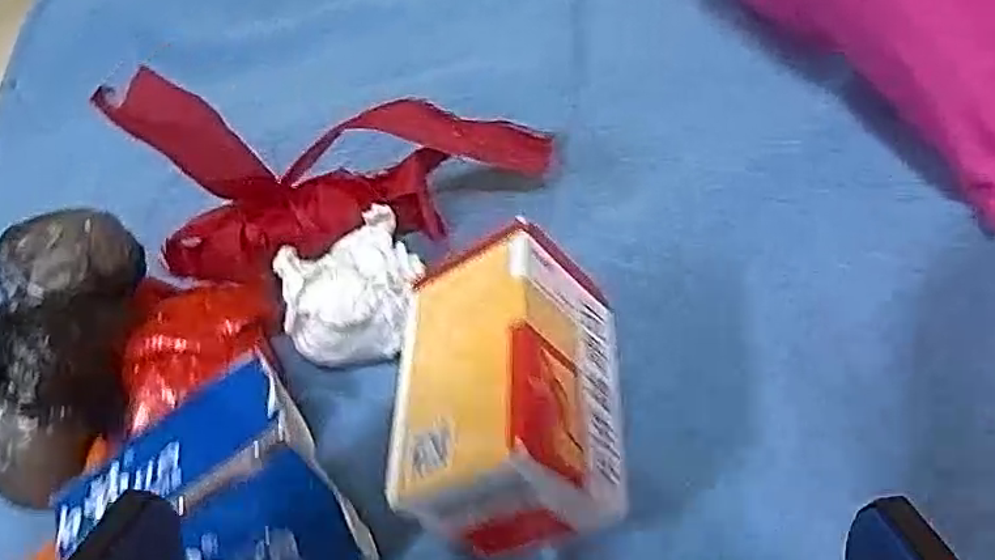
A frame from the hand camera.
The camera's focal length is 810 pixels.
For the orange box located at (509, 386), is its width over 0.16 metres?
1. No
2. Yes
1

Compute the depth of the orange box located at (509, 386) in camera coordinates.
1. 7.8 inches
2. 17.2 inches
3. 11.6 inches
1

